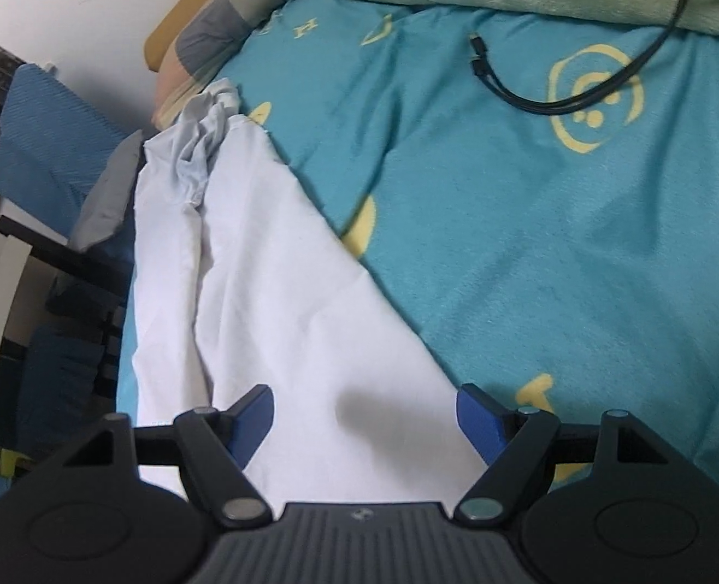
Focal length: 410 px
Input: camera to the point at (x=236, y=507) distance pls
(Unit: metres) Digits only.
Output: 0.056
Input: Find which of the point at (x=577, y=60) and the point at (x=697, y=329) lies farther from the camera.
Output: point at (x=577, y=60)
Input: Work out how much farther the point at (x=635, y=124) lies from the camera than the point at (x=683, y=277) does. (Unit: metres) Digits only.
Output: 0.036
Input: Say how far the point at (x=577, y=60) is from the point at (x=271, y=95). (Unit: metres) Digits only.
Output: 0.365
